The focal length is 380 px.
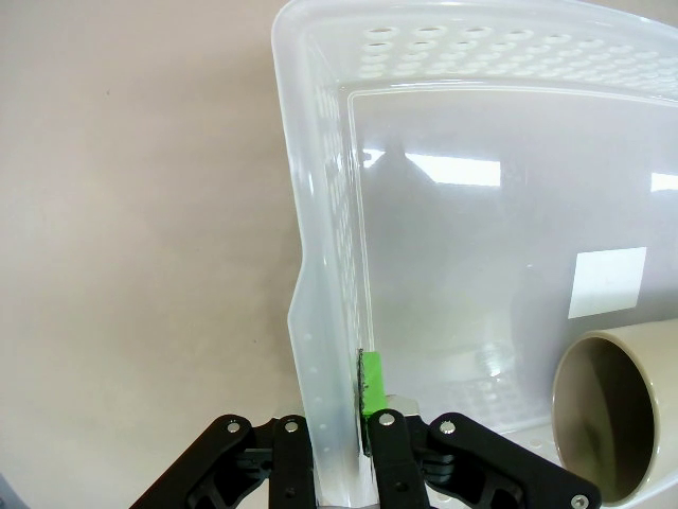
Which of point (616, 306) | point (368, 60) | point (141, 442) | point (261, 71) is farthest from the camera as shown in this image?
point (141, 442)

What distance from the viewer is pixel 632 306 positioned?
17.3 centimetres

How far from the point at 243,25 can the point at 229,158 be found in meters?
0.059

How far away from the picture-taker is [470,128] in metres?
0.150

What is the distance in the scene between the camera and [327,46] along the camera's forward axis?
96 millimetres

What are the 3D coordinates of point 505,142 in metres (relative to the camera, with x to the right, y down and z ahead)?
(0.072, -0.051, 0.150)

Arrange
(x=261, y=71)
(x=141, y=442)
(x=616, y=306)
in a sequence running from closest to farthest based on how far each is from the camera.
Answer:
(x=261, y=71) → (x=616, y=306) → (x=141, y=442)

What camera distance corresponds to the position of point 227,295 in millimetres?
179

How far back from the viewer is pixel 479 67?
124 mm

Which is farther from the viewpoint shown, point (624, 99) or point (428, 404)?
point (428, 404)

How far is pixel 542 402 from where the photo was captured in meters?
0.194

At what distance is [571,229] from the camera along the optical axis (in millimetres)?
162

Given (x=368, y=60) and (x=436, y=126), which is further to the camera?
(x=436, y=126)

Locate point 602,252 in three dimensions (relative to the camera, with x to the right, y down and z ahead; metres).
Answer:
(0.136, -0.004, 0.165)

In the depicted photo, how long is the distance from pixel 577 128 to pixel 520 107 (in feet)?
0.097

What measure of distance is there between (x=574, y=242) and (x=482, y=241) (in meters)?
0.051

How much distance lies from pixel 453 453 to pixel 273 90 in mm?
146

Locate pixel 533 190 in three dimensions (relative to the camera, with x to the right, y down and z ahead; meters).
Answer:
(0.088, -0.031, 0.156)

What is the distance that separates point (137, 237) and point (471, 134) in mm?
164

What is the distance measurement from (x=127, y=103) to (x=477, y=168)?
16.2cm

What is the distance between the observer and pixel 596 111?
5.36 inches

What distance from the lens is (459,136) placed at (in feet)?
0.497
